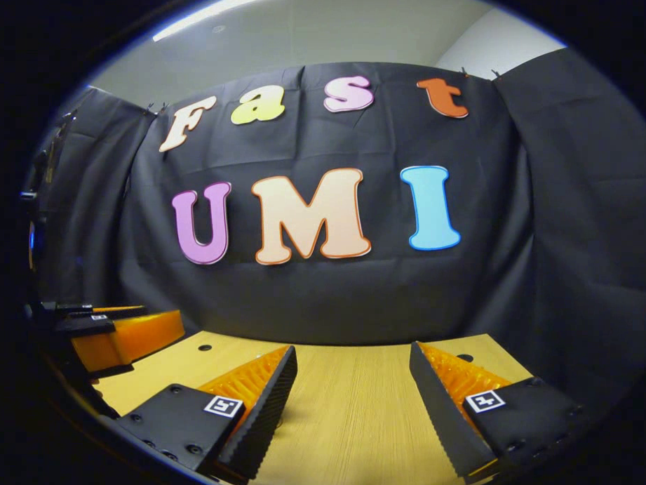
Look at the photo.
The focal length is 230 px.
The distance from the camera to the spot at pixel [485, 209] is 0.603 m.
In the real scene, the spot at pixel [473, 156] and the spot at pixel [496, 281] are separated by 0.510 m, point to point.
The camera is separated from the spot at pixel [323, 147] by 0.708 m.
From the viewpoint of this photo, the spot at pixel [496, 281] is 0.595 m away.
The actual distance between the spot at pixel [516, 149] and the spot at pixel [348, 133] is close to 0.638 m.
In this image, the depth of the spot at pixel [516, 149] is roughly 0.522 m.
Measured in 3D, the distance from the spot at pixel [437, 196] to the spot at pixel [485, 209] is 0.182 m.
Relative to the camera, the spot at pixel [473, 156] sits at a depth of 0.602 m.
